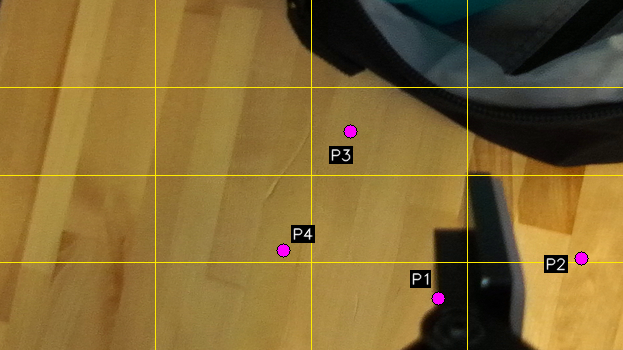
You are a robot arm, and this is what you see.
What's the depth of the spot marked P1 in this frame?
The spot marked P1 sits 11.8 centimetres from the camera.
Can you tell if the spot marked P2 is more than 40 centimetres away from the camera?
no
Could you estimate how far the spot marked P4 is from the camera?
Measured from the camera, the spot marked P4 is 38.7 centimetres away.
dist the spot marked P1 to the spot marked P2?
The real-world distance between the spot marked P1 and the spot marked P2 is approximately 21.9 centimetres.
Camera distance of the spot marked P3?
The spot marked P3 lies at roughly 37.1 centimetres from the camera.
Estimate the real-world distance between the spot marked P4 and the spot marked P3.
The segment joining the spot marked P4 and the spot marked P3 has a length of 7.5 centimetres.
